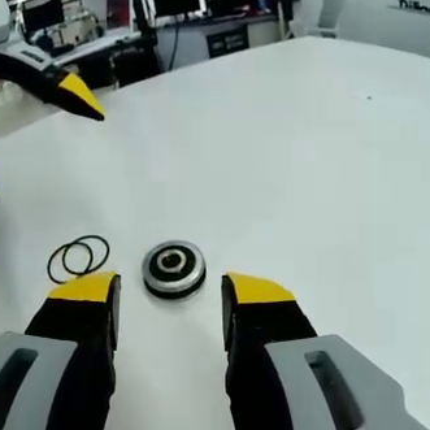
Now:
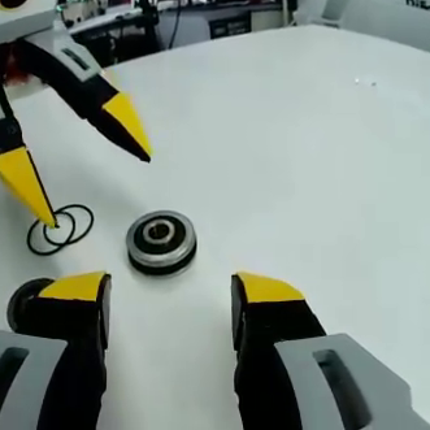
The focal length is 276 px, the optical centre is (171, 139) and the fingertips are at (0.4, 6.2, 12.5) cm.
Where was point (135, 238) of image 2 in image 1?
[150, 266]
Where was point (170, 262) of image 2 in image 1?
[182, 287]
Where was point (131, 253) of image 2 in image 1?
[147, 280]
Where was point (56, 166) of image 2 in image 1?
[66, 193]
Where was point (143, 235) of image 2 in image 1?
[157, 264]
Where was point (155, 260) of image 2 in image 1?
[169, 286]
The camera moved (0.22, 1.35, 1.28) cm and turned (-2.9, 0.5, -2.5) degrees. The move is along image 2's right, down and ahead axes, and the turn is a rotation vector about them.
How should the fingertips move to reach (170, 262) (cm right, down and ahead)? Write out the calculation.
In image 1: (182, 287)
Lens distortion: too large to triangulate
Estimated depth ≈ 14.3 cm
Right of the camera ≈ -0.1 cm
Down from the camera ≈ 6.8 cm
From the fingertips = (right, down, depth) - fingertips = (-0.1, 6.8, 14.3) - (0.4, 6.2, 12.5) = (-0.5, 0.6, 1.8) cm
Would closing now pinch that exact spot? no
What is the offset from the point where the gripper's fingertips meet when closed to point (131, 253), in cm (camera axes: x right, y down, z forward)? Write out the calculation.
In image 1: (147, 280)
Lens distortion: too large to triangulate
Estimated depth ≈ 15.1 cm
Right of the camera ≈ -2.3 cm
Down from the camera ≈ 6.7 cm
From the fingertips = (right, down, depth) - fingertips = (-2.3, 6.7, 15.1) - (0.4, 6.2, 12.5) = (-2.7, 0.5, 2.6) cm
Would closing now pinch that exact spot? no
